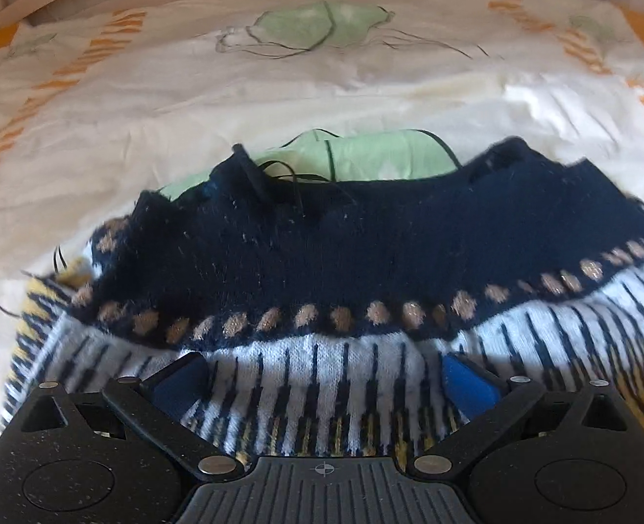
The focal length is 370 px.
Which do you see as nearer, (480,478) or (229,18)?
(480,478)

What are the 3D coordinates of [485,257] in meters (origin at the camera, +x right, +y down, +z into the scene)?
(0.074, -0.002, 0.154)

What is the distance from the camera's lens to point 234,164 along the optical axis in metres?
0.187

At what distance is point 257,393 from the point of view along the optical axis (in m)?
0.123

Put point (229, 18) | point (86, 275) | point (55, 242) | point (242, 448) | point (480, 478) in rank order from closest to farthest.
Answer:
point (480, 478) → point (242, 448) → point (86, 275) → point (55, 242) → point (229, 18)

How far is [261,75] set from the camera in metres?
0.323

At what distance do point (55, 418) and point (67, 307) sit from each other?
85 millimetres

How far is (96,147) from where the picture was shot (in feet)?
0.895

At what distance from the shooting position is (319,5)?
0.541 meters

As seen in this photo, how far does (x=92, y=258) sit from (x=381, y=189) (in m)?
0.166

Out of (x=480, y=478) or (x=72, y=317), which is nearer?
(x=480, y=478)

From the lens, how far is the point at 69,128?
307mm

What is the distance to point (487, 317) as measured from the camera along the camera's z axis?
5.08 inches

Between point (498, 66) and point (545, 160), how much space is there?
20.6 cm

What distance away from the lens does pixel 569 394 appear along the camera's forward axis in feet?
0.257

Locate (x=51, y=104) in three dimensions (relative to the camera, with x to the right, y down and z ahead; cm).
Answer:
(-37.1, -22.0, 36.3)

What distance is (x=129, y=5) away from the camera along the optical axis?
2.204 feet

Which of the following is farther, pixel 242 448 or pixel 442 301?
pixel 442 301

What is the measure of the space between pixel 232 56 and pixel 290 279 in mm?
372

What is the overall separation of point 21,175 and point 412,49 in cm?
44.8

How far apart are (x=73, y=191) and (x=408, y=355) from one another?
0.887 feet

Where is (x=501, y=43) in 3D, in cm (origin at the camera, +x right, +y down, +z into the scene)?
(24.0, -29.6, 38.3)

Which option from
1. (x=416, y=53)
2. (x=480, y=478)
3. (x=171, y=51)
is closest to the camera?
(x=480, y=478)
